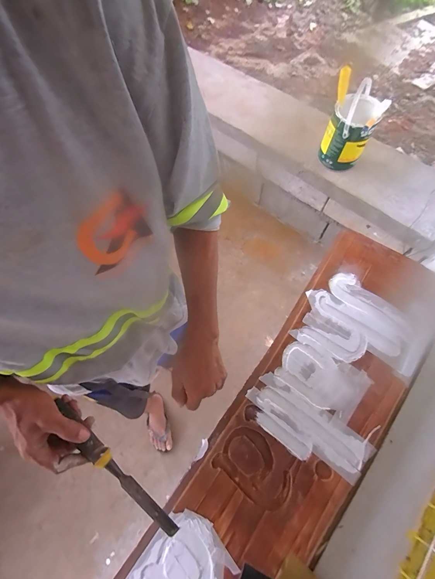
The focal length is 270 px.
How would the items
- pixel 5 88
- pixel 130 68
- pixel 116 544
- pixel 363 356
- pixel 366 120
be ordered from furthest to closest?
1. pixel 116 544
2. pixel 366 120
3. pixel 363 356
4. pixel 130 68
5. pixel 5 88

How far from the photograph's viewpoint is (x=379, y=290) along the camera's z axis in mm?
572

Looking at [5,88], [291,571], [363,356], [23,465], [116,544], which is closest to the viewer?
[5,88]

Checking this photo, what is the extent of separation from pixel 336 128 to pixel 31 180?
109.7 cm

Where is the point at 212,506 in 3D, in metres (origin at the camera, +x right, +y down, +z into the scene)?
(-0.009, 0.362, 0.458)

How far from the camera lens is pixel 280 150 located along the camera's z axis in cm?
120.6

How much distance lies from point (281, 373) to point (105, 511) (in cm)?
110.0

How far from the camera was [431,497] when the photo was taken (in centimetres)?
46.1

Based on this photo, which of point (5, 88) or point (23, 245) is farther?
point (23, 245)

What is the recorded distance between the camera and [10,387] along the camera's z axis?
36.8 cm

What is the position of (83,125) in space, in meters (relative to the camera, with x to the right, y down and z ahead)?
(-0.096, -0.118, 0.197)

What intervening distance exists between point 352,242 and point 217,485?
556 millimetres

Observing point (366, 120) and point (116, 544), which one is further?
point (116, 544)

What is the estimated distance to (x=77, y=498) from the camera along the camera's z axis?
1109 millimetres

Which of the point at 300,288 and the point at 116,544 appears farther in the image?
the point at 300,288

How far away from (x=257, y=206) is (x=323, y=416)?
1.371 meters

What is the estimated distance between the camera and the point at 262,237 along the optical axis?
5.272 feet

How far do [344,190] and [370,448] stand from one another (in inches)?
37.41

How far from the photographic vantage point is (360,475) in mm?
457

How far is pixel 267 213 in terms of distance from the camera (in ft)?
5.375

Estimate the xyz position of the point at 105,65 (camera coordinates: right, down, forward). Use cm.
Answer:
(-7.0, -13.9, 17.1)

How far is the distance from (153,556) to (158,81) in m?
0.625

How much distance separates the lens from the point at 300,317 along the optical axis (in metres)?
0.571
